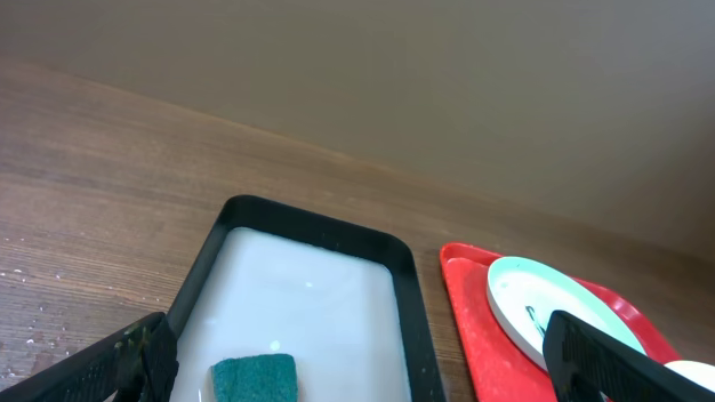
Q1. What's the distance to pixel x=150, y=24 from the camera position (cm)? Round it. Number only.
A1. 50

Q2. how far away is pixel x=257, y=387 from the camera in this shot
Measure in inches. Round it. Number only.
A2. 8

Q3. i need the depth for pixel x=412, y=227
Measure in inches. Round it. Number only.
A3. 19

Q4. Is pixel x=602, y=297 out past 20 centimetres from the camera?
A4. Yes

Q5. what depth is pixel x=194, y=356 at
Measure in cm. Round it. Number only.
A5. 25

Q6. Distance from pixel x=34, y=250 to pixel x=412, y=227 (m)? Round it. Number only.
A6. 0.38

